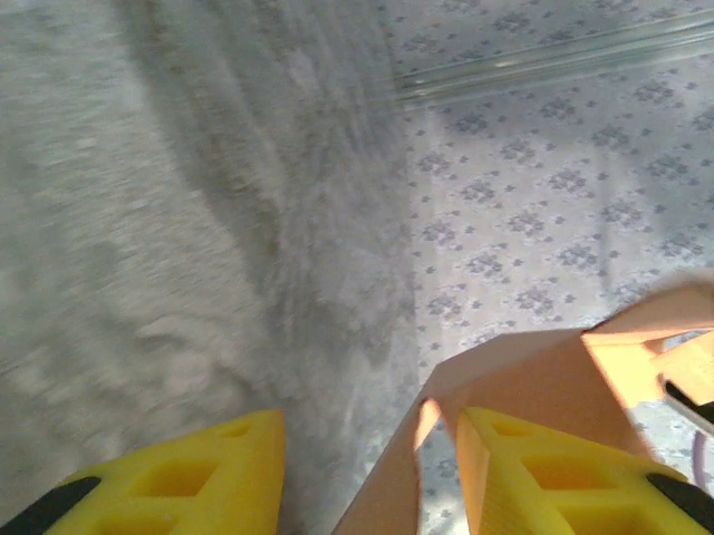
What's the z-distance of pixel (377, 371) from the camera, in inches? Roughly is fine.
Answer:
The estimated depth of pixel (377, 371) from the camera is 15 in.
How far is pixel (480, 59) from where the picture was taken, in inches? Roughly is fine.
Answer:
From where the picture was taken, pixel (480, 59) is about 27 in away.
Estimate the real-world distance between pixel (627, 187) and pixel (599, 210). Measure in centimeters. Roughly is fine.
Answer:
From pixel (627, 187) to pixel (599, 210) it is 5 cm.
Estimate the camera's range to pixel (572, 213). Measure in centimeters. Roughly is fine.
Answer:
From the lens, pixel (572, 213) is about 63 cm away.
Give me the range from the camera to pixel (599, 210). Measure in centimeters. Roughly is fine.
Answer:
Relative to the camera, pixel (599, 210) sits at a depth of 62 cm.
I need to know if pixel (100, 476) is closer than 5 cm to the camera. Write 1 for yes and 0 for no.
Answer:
0
